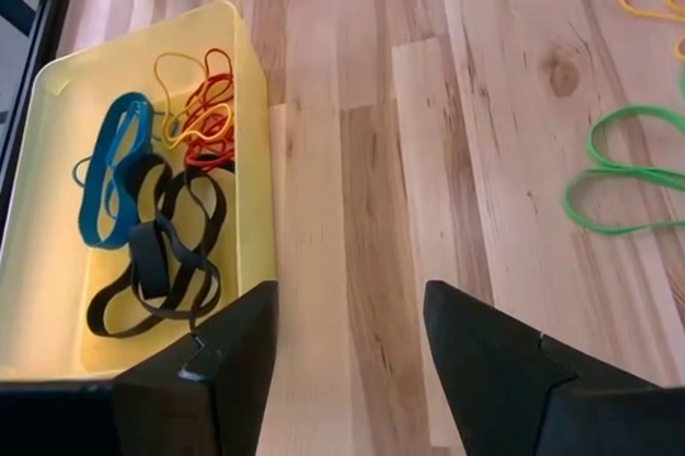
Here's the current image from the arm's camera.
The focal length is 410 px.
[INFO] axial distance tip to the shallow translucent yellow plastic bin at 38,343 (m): 0.150
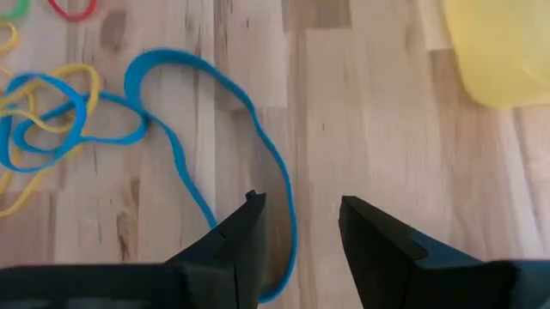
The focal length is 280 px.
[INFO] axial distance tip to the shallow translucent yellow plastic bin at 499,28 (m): 0.046
